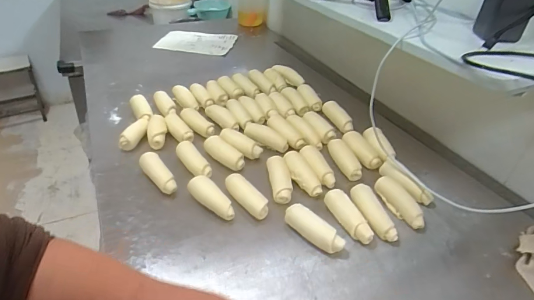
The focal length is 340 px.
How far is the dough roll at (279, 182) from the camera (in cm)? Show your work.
Edges: (275, 155), (285, 204)
Real size ≈ 8.8 cm
Size in pixels = √((285 − 275)² + (204 − 155)²) = 50 px
Distance from the camera = focal length × real size ÷ size in pixels = 340 × 8.8 ÷ 50 = 59.8 cm
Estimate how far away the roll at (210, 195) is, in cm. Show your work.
Edges: (191, 178), (234, 217)
Real size ≈ 9.4 cm
Size in pixels = √((234 − 191)² + (217 − 178)²) = 58 px
Distance from the camera = focal length × real size ÷ size in pixels = 340 × 9.4 ÷ 58 = 55.1 cm
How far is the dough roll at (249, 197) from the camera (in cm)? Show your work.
Edges: (227, 176), (267, 215)
Real size ≈ 9.2 cm
Size in pixels = √((267 − 227)² + (215 − 176)²) = 56 px
Distance from the camera = focal length × real size ÷ size in pixels = 340 × 9.2 ÷ 56 = 55.9 cm
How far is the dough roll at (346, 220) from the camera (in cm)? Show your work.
Edges: (328, 191), (370, 243)
Real size ≈ 10.5 cm
Size in pixels = √((370 − 328)² + (243 − 191)²) = 67 px
Distance from the camera = focal length × real size ÷ size in pixels = 340 × 10.5 ÷ 67 = 53.3 cm
